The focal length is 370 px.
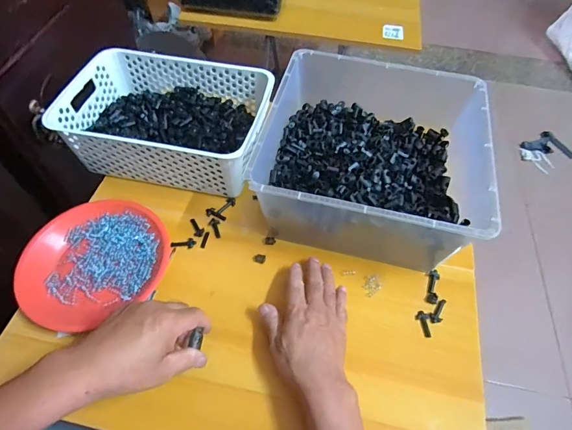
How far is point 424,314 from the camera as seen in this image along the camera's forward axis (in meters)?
0.497

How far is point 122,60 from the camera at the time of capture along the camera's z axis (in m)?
0.645

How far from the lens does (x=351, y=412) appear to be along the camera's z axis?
38.0 cm

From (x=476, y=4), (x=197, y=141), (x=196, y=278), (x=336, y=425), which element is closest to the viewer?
(x=336, y=425)

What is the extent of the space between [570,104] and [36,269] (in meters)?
1.856

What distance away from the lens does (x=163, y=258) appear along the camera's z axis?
1.702 ft

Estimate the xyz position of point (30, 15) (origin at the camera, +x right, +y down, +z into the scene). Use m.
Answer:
(-0.364, -0.285, 0.531)

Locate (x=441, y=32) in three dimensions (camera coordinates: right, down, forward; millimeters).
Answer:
(896, -1045, 2136)

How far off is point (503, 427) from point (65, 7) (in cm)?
104.2

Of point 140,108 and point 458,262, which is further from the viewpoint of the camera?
point 140,108

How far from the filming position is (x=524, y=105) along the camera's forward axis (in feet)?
4.902

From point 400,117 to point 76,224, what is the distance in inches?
21.34

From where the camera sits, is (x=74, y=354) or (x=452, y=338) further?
(x=452, y=338)

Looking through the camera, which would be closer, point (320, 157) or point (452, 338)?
point (452, 338)

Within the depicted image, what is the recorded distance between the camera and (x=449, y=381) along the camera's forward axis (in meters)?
0.451

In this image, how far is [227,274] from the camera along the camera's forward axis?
0.526m

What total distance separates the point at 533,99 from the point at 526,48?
0.408 meters

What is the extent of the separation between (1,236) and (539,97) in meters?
1.856

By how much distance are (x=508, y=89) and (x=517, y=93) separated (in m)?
0.042

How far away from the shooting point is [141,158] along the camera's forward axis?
21.62 inches

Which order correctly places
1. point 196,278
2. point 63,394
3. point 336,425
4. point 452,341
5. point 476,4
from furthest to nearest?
point 476,4, point 196,278, point 452,341, point 336,425, point 63,394

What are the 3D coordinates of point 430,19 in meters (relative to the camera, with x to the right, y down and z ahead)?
(0.838, -1.130, 2.149)

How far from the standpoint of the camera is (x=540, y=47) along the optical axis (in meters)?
1.753
